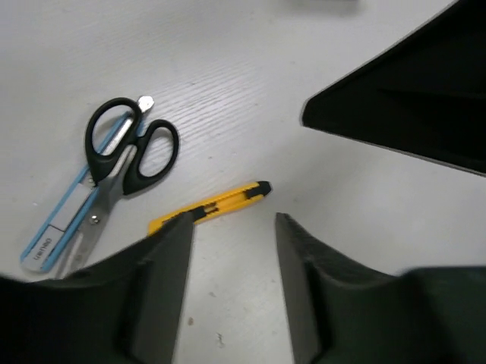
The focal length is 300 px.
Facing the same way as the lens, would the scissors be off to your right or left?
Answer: Left.
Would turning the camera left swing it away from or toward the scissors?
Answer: Toward.
